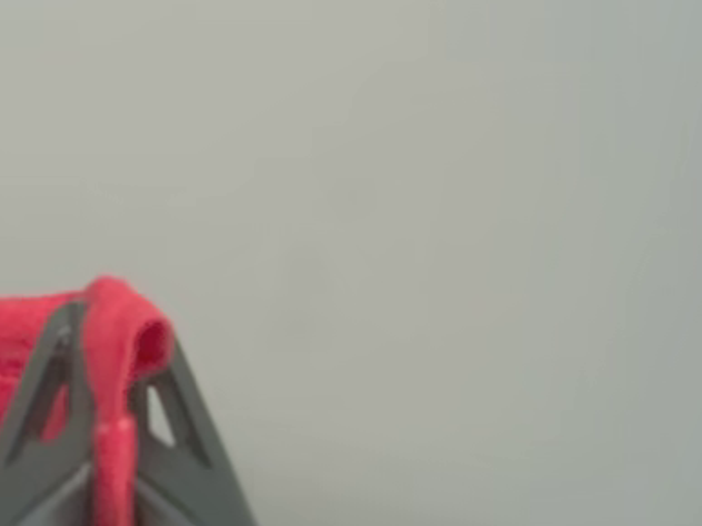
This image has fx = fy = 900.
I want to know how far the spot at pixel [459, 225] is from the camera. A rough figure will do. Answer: 49 centimetres
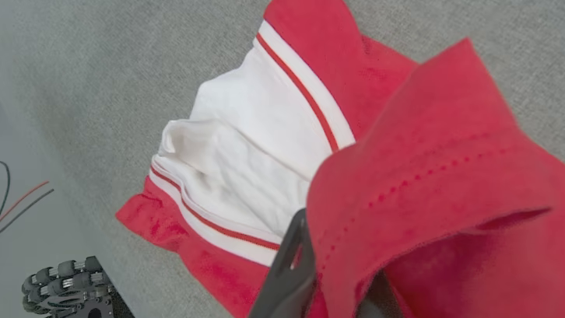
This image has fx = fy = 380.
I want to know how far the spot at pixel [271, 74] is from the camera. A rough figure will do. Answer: 22 centimetres
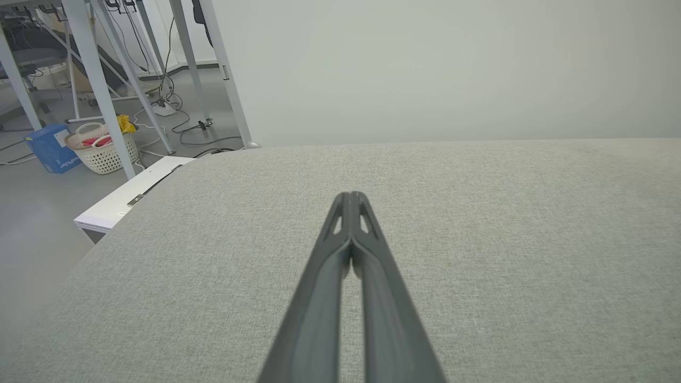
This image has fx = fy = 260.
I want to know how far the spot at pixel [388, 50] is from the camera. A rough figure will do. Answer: 57 centimetres
